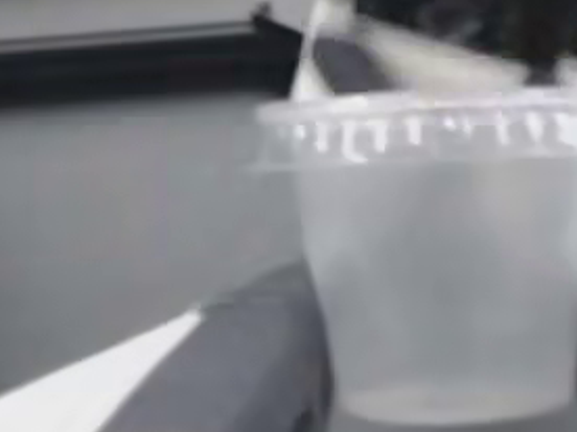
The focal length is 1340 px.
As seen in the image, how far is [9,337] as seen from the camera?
49.3 centimetres

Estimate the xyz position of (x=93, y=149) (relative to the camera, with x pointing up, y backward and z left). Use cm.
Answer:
(3.0, -60.8, 8.5)

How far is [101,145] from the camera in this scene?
2.003 feet

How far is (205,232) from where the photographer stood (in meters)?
0.528

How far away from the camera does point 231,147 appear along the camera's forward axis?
58.6 cm

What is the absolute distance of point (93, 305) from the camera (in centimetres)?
49.9

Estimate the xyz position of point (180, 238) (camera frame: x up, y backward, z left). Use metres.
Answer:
(-0.009, -0.527, 0.041)

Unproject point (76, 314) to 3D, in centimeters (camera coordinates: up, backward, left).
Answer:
(-3.6, -49.7, 7.6)

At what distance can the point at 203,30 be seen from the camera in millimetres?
661

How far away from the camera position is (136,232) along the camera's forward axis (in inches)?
21.18

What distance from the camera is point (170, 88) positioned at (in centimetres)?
64.9

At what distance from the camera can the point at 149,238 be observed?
1.743ft
